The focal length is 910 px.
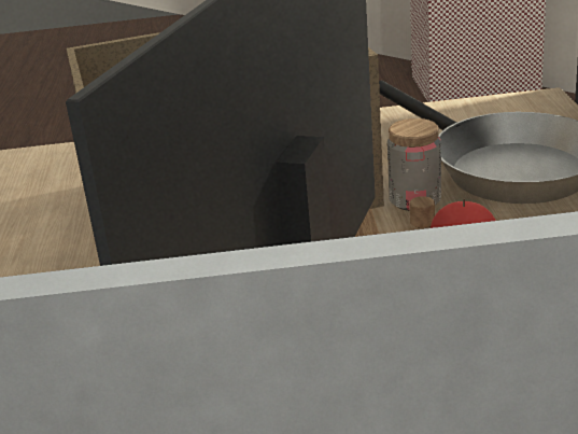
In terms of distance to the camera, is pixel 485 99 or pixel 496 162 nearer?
pixel 496 162

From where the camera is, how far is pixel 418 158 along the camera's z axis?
1.196m

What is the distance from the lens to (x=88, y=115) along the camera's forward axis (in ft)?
1.561

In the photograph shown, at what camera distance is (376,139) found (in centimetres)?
121.0

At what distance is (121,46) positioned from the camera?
131.1cm

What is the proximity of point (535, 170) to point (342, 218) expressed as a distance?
0.449 metres

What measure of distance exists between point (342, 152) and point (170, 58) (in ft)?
1.371

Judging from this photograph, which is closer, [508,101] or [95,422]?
[95,422]

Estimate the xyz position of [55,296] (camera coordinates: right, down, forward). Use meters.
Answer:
(-0.104, 0.035, 0.401)

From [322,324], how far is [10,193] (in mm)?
1081

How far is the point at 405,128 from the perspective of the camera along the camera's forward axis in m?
1.212

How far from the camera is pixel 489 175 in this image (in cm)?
130.8

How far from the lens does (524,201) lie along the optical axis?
1.230m

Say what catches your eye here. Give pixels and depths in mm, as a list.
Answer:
- pan (513, 152): 1366 mm
- jar (413, 162): 1198 mm
- cylinder (422, 211): 1186 mm

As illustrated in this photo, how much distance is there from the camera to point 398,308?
0.419 m

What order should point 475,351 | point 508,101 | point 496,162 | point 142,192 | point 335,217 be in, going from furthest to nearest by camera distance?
point 508,101 → point 496,162 → point 335,217 → point 142,192 → point 475,351

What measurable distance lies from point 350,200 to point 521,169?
16.35 inches

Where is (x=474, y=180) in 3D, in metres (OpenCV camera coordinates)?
(0.251, -0.050, 1.230)
